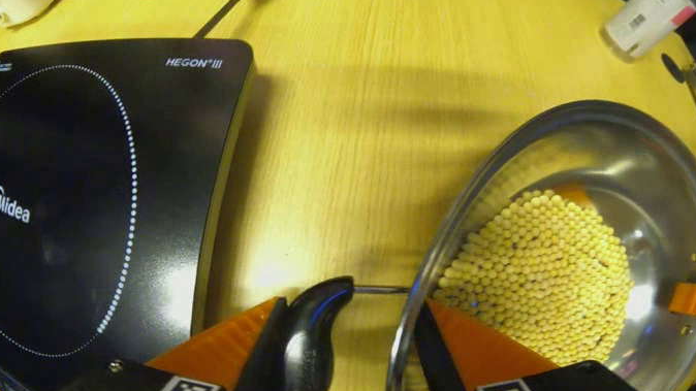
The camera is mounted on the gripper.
Tell me the distance from the viewpoint to the bean-filled pot at pixel x=570, y=247. (in inches) Answer: 7.0 inches
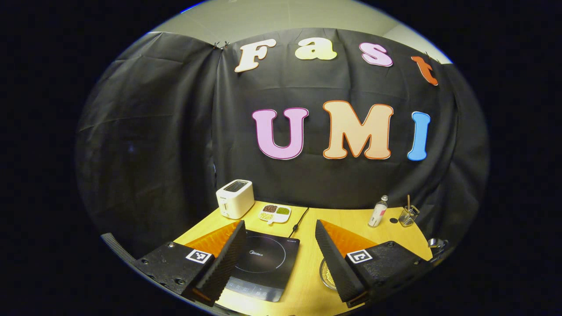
Tell me the distance from the viewpoint to pixel x=385, y=147. (in inches) Answer: 21.1 inches
